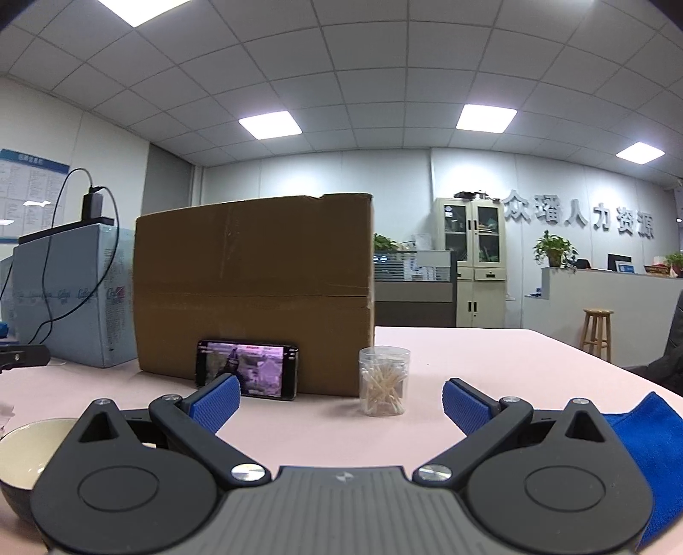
The photo places the spot at pixel (271, 169) at a depth of 13.5 feet.
Measured from the camera, the spot at pixel (410, 40) is 5.6 feet away.
Seen from the camera, of the spot at pixel (142, 114) and the spot at pixel (327, 386) the further one is the spot at pixel (142, 114).
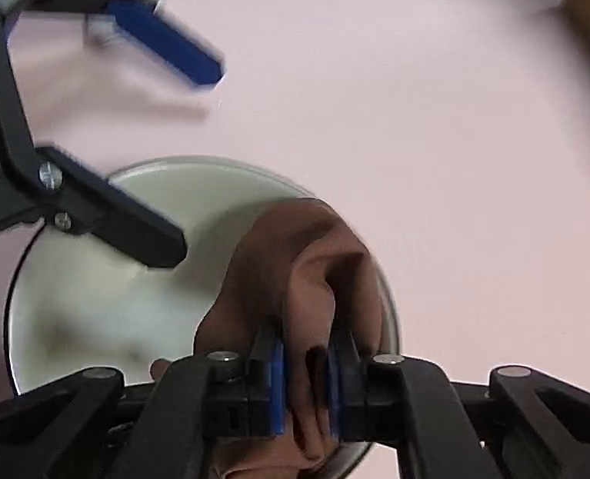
The photo places the spot at pixel (226, 18) at a depth of 1.1 feet.
Measured from the camera, the spot at pixel (458, 306) is 0.9 feet away.
Seen from the camera, of the spot at pixel (563, 114) and the spot at pixel (469, 341) the further one is the spot at pixel (563, 114).
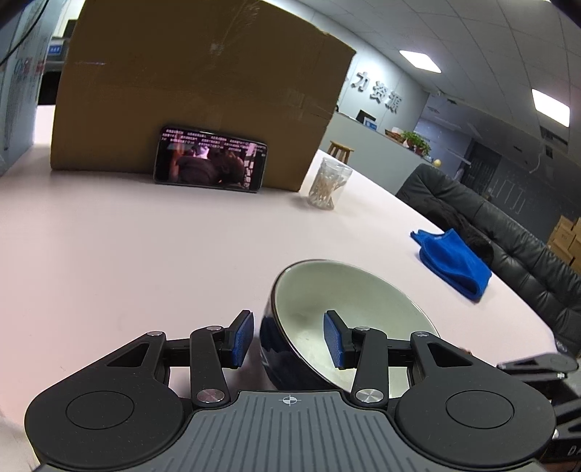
The photo places the spot at pixel (246, 217) at a depth of 1.1 feet.
Measured from the camera, the spot at pixel (521, 276) is 3.9 feet away.
Seen from the camera, of the spot at pixel (387, 44) and the spot at pixel (287, 289) the further one is the spot at pixel (387, 44).
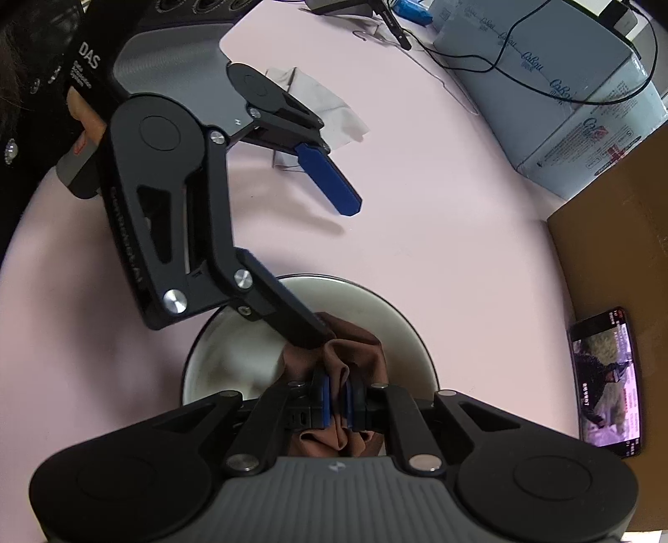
The photo places the spot at pixel (403, 293) at a depth of 0.8 feet.
Measured from the camera, the spot at pixel (465, 366) is 0.8 feet away.
Seen from the camera, of the spot at pixel (446, 424) and the spot at pixel (220, 146) the further one is the spot at pixel (220, 146).
